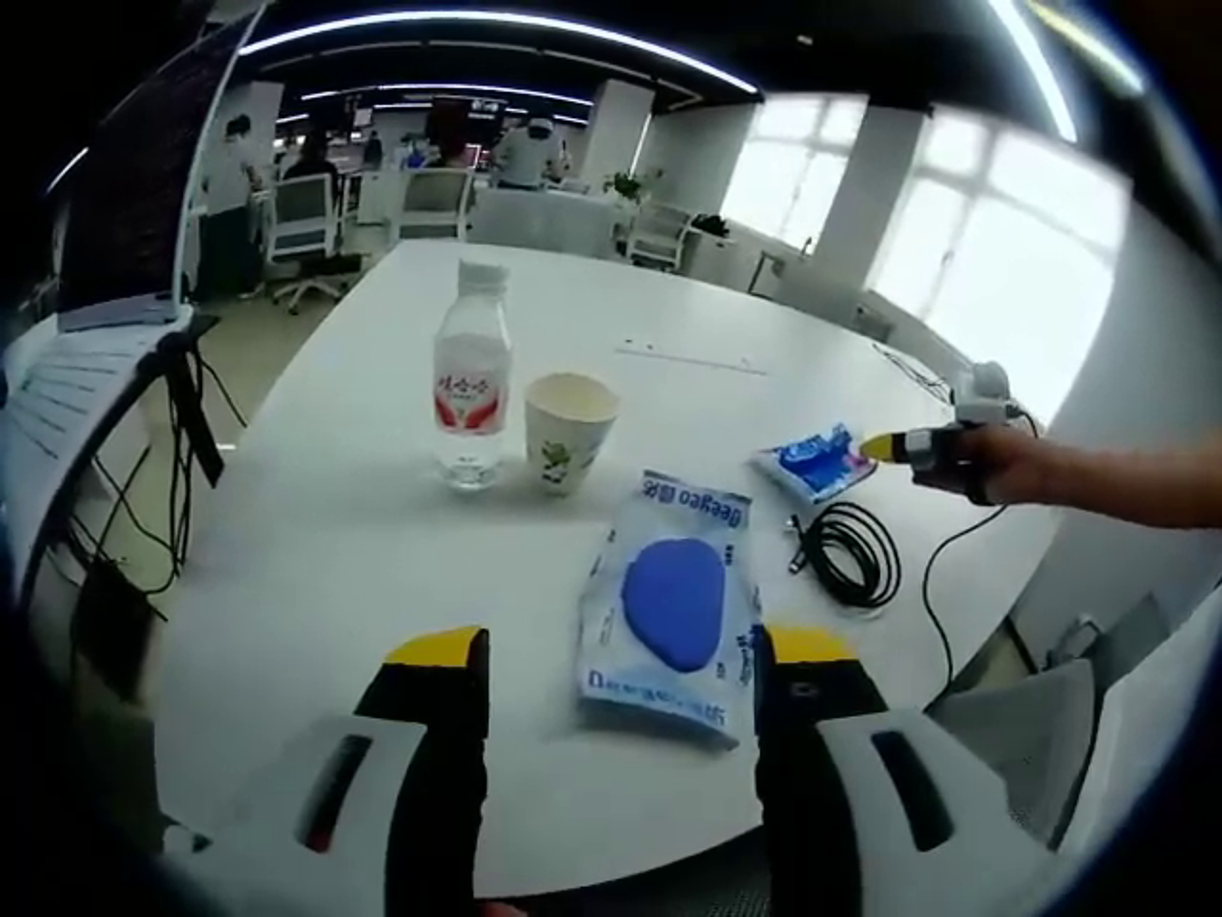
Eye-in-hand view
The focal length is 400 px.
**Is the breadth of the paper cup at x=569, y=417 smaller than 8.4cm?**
Yes.

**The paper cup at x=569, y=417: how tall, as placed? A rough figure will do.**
Roughly 8cm.

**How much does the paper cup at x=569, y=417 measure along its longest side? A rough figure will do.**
Roughly 9cm.

